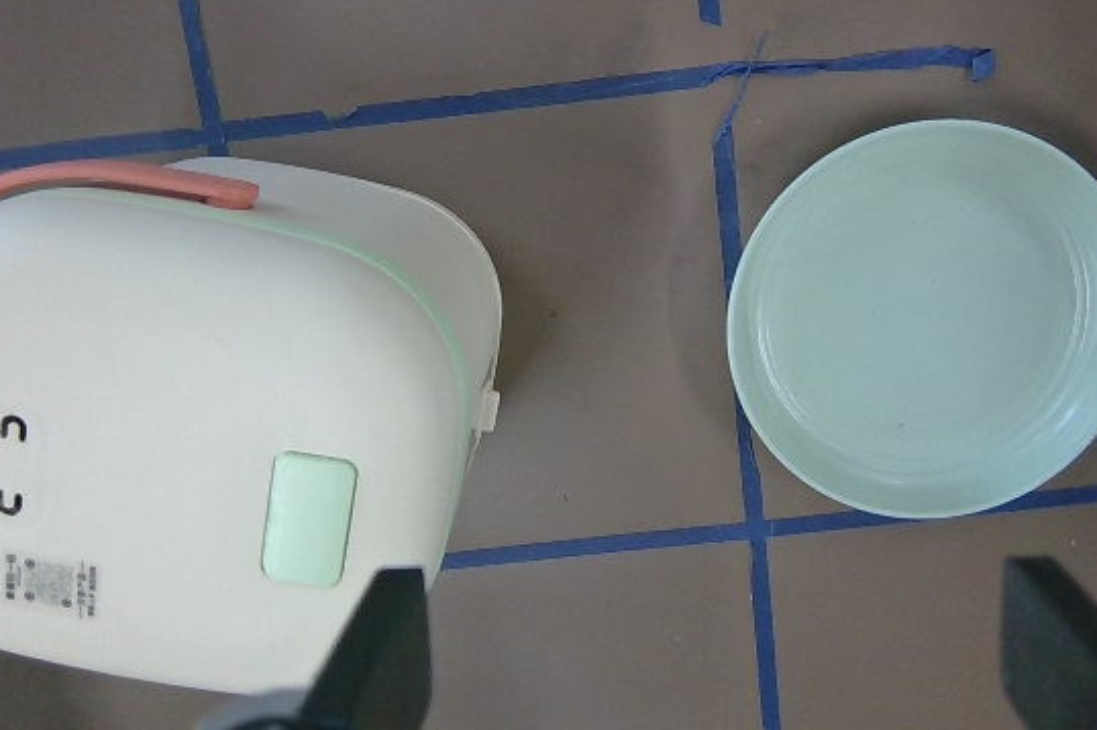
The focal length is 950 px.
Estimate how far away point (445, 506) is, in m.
0.321
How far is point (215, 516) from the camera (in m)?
0.296
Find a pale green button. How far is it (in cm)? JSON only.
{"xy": [310, 504], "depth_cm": 29.6}
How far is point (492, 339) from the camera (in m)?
0.414
